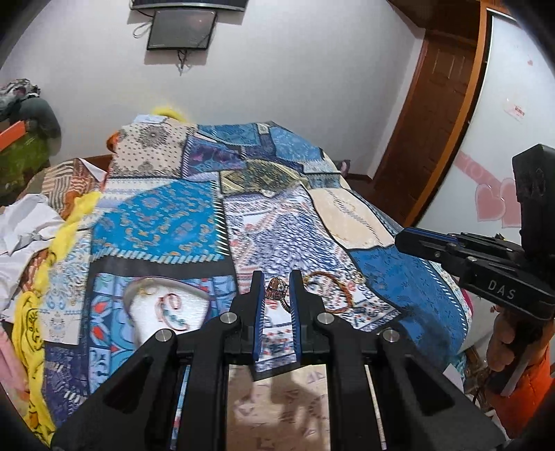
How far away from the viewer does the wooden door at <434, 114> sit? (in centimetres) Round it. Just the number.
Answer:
134
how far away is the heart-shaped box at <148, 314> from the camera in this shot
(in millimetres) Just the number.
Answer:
180
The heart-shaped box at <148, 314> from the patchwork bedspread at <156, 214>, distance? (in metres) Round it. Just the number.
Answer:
0.19
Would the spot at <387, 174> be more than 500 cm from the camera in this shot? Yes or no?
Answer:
No
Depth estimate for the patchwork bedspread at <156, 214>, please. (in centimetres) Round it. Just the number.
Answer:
32
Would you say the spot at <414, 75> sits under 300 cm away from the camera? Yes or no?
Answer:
Yes
